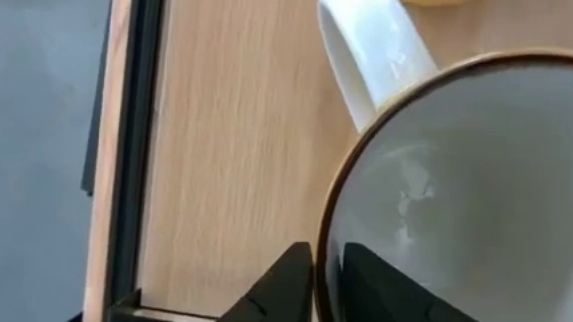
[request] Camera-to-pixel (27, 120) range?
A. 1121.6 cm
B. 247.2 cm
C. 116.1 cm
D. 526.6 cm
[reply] C.
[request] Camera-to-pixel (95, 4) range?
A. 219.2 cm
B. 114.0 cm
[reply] B.
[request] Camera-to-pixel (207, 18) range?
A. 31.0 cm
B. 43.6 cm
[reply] A.
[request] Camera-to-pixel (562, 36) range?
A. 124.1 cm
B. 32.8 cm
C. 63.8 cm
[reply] B.
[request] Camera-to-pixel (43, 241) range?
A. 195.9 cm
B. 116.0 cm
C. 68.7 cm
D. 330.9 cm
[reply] B.
